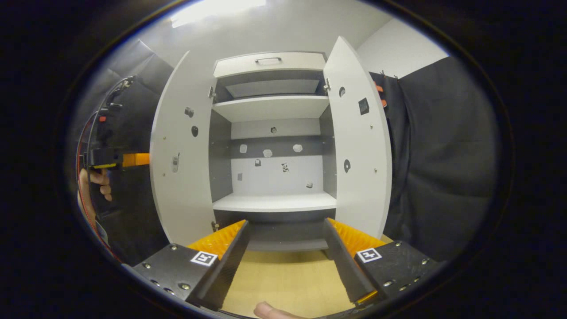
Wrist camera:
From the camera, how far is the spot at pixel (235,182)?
about 31.2in
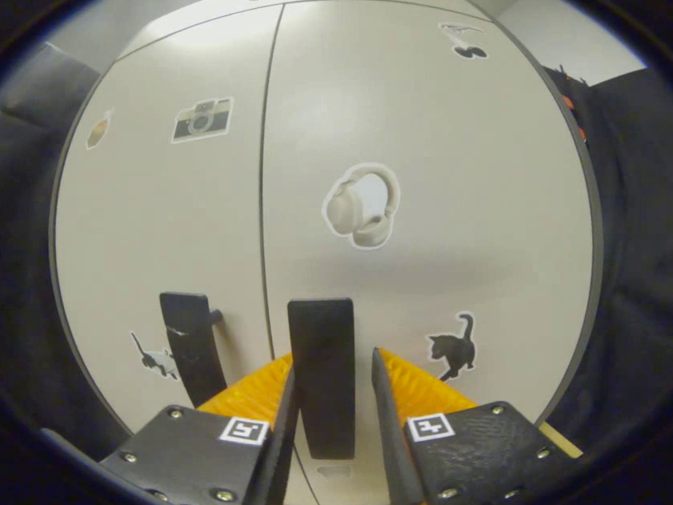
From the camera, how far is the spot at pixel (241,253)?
about 5.9in
